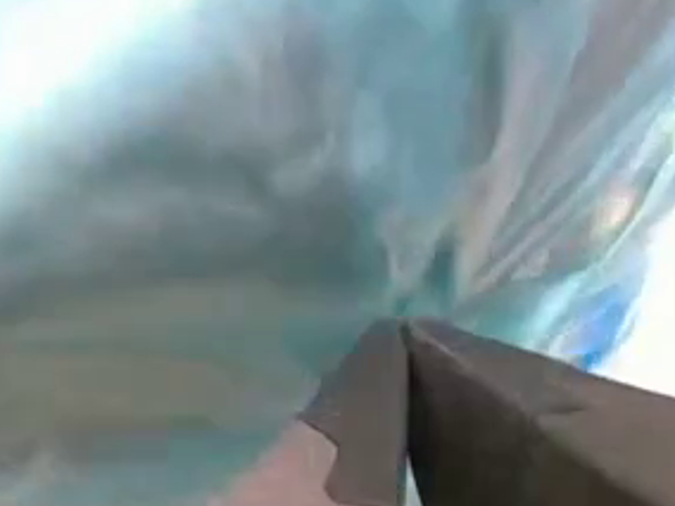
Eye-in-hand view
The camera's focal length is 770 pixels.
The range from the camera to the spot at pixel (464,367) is 8 cm.
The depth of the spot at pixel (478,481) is 6 cm.
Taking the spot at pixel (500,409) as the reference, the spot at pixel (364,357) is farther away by 3 cm.
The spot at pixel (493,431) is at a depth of 7 cm.
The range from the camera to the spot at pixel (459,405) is 8 cm.
